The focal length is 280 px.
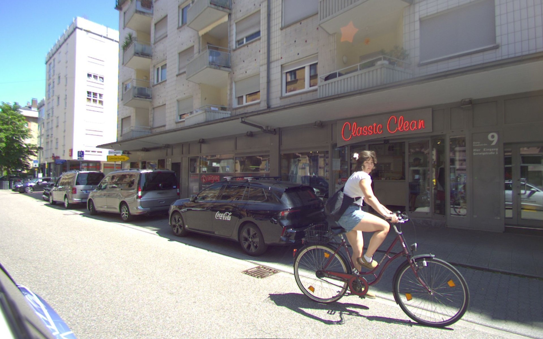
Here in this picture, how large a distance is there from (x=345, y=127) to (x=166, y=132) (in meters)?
8.93

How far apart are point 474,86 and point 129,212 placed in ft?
34.5

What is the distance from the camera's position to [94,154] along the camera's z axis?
108 feet

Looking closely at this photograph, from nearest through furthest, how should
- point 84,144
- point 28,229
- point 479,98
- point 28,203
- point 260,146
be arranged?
1. point 479,98
2. point 28,229
3. point 260,146
4. point 28,203
5. point 84,144

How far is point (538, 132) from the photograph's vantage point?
662cm

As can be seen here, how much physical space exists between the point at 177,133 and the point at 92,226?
638 centimetres

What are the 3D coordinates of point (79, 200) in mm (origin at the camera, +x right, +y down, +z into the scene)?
(-8848, 1479, 13317)

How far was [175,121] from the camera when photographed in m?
16.6

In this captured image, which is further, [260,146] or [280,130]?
[260,146]

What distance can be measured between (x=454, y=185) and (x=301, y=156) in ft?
19.3

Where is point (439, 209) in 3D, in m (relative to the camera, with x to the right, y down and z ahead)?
(5.09, 1.18, 8.36)

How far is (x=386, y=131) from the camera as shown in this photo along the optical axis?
28.9ft

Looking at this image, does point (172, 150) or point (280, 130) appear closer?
point (280, 130)

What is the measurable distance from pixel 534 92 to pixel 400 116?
2.95m

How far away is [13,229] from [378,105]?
1101 cm

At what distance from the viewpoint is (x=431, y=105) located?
8076mm

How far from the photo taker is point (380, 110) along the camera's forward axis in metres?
8.81

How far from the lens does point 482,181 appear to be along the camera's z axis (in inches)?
286

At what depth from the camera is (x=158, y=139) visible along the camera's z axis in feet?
52.3

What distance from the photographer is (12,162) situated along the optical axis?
4378cm

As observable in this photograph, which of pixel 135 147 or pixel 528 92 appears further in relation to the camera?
pixel 135 147

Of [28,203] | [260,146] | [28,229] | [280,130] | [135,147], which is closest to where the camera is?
[28,229]

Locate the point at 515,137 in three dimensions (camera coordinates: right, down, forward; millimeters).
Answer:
(6034, -726, 6858)
